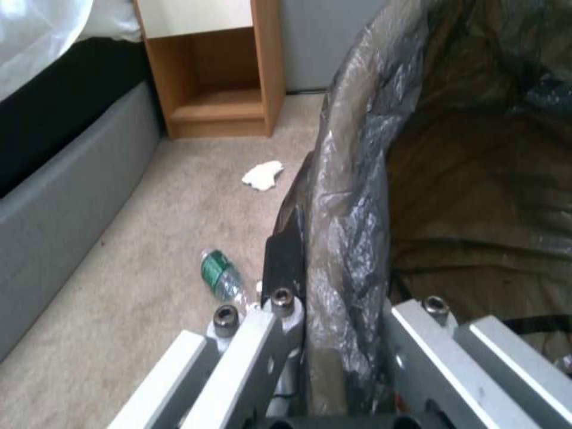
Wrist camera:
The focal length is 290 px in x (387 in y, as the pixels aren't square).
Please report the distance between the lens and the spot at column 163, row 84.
That's 104.2 centimeters.
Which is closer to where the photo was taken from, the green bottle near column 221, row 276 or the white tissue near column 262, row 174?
The green bottle sits closer.
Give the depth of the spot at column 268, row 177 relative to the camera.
85.7 centimeters from the camera.
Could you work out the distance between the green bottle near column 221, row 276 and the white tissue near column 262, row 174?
~35.3 centimeters
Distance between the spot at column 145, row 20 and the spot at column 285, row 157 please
54.4 centimeters
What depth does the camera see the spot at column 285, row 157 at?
Around 94.4 centimeters.
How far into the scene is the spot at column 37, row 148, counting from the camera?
It's roughly 62.2 centimeters from the lens.
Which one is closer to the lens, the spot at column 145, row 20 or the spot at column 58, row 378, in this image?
It's the spot at column 58, row 378.
